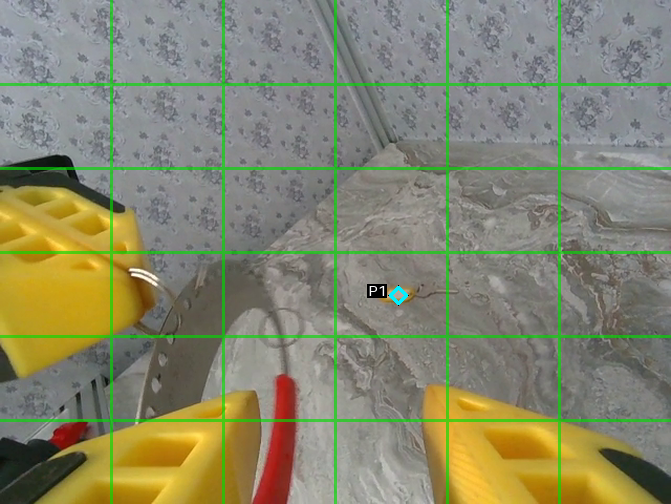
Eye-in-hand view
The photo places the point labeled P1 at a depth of 19.9 inches.
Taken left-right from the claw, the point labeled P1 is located 3.0 inches right.
